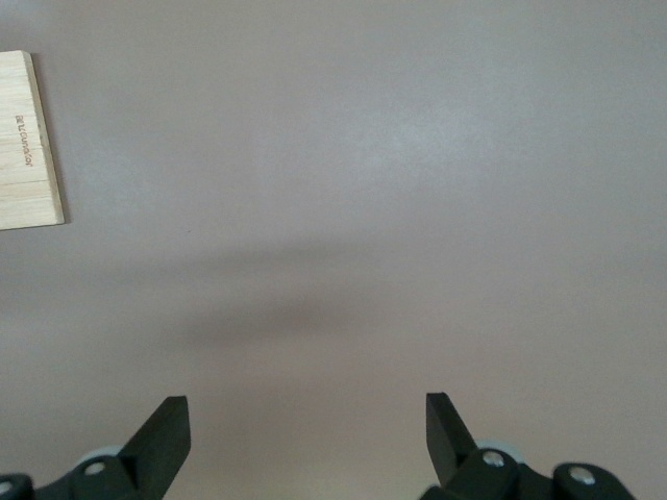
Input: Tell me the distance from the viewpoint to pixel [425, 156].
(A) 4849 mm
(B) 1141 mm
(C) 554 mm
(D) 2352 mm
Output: C
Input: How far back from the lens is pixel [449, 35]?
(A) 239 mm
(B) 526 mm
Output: B
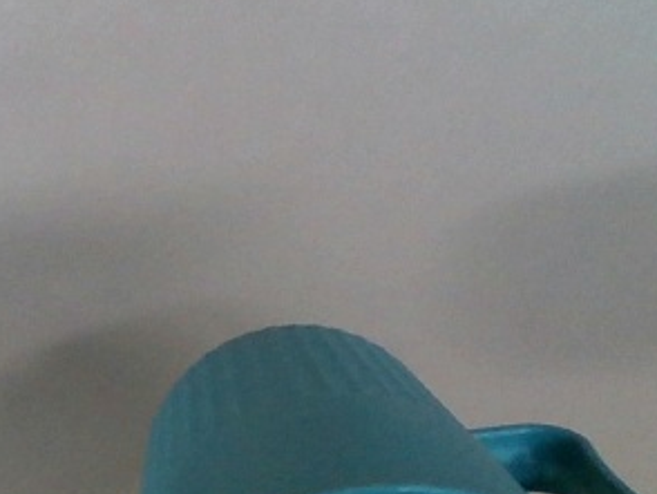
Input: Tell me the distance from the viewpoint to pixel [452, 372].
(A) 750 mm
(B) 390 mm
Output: B
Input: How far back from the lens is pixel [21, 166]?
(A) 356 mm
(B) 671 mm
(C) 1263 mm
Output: A
